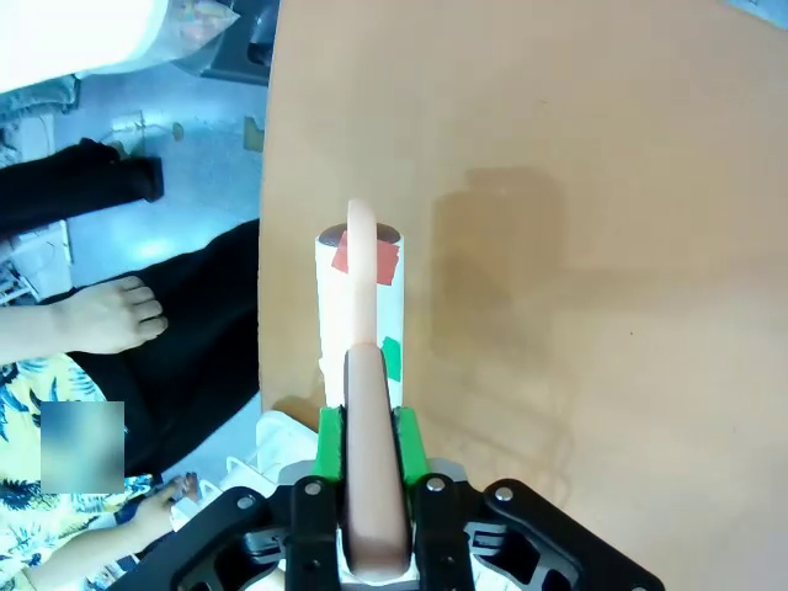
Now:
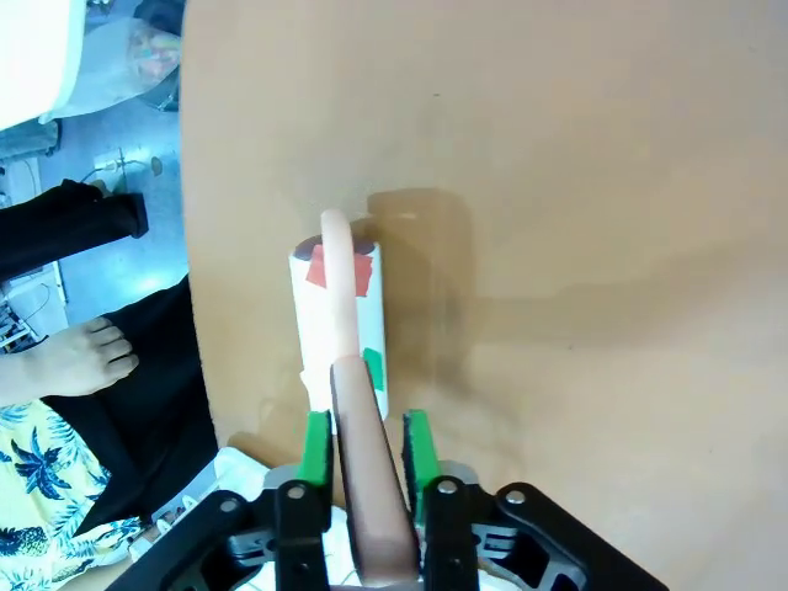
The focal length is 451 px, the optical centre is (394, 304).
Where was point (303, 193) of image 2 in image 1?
[398, 161]
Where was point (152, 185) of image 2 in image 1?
[171, 150]
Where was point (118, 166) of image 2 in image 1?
[138, 129]
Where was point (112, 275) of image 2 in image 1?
[121, 237]
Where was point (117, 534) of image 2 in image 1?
[127, 492]
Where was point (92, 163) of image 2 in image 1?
[111, 124]
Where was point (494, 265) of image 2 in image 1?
[574, 243]
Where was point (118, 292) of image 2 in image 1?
[126, 255]
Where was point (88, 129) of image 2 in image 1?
[109, 89]
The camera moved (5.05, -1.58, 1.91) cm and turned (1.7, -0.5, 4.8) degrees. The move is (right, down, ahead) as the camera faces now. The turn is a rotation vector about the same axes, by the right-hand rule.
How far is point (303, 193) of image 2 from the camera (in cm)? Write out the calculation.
Match in image 1: (398, 161)
Lens distortion: small
With the camera's turn undone = (398, 161) rotated by (-1.7, 0.5, -4.8) degrees = (391, 176)
Shift in x = 391 − 303 = 88 px
Pixels from centre = 391 − 394 = -3 px
Depth = (focal length × move right − pixels from centre × move ahead) / shift = (451 × 5.05 − (-3) × 1.91) / 88 = (2277.55 − (-5.73)) / 88 = 2283.28 / 88 = 25.9 cm
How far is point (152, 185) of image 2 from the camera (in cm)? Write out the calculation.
Match in image 1: (171, 150)
Lens distortion: too large to triangulate
Depth ≈ 159.6 cm
